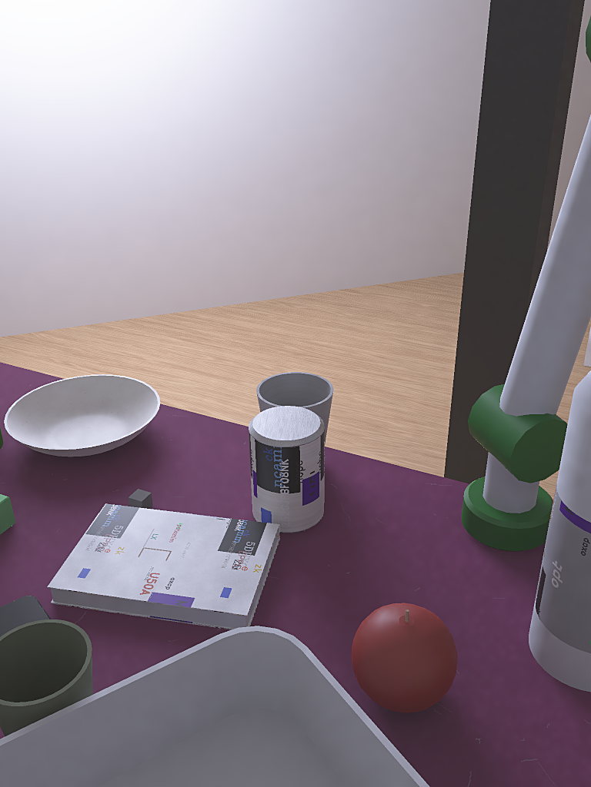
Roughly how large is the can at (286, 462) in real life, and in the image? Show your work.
Physical span ≈ 12.6 cm
Opposite edges: (286, 406), (286, 532)
Span in the image = 532 − 406 = 126 px
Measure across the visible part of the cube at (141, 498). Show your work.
Physical span ≈ 2.3 cm
Opposite edges: (129, 497), (151, 499)
Span in the image = √((151 − 129)² + (499 − 497)²) = 22 px
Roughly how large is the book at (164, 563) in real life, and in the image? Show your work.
Physical span ≈ 18.3 cm
Opposite edges: (72, 550), (265, 578)
Span in the image = √((265 − 72)² + (578 − 550)²) = 195 px
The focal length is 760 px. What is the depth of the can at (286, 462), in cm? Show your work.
Depth = focal length × physical span ÷ span in the image = 760 × 12.6 ÷ 126 = 76.0 cm
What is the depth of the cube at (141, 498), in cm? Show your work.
Depth = focal length × physical span ÷ span in the image = 760 × 2.3 ÷ 22 = 79.5 cm
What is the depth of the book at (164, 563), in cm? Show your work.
Depth = focal length × physical span ÷ span in the image = 760 × 18.3 ÷ 195 = 71.3 cm
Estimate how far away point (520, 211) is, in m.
1.704
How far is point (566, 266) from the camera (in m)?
0.625
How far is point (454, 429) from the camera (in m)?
2.029
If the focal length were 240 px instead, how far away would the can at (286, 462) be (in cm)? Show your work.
Depth = focal length × physical span ÷ span in the image = 240 × 12.6 ÷ 126 = 24.0 cm
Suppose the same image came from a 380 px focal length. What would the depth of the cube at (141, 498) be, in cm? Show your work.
Depth = focal length × physical span ÷ span in the image = 380 × 2.3 ÷ 22 = 39.7 cm
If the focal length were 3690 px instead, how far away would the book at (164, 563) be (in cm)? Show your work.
Depth = focal length × physical span ÷ span in the image = 3690 × 18.3 ÷ 195 = 346.3 cm
